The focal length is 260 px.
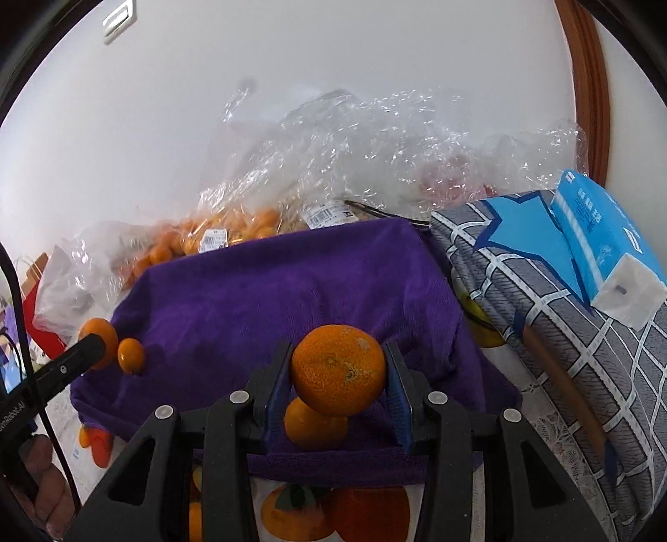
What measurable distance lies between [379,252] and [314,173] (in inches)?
6.05

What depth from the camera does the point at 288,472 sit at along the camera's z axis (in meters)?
0.098

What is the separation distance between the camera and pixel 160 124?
0.290 metres

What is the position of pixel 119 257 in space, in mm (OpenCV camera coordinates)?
(-326, -39, 278)

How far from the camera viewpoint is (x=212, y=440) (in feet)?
0.184

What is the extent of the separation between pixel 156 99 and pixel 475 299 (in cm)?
52.4

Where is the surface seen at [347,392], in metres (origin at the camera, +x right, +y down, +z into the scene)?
(0.003, 0.042, 0.093)

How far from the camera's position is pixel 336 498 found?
0.103 meters

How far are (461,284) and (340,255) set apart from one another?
0.115m

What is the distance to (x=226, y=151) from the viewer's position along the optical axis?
0.329 metres

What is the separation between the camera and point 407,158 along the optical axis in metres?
0.297

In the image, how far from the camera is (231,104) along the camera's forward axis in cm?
28.6

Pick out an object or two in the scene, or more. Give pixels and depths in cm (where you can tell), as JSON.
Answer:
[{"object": "checked grey cushion", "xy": [563, 300]}, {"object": "blue tissue pack", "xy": [605, 242]}, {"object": "small mandarin", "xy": [130, 355], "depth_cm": 17.2}]

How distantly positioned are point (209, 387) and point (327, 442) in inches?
4.27

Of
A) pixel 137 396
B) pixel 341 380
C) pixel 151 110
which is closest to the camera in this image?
pixel 341 380

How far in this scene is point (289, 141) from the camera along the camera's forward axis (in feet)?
1.015

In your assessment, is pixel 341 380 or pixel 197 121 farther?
pixel 197 121

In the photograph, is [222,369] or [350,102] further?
[350,102]
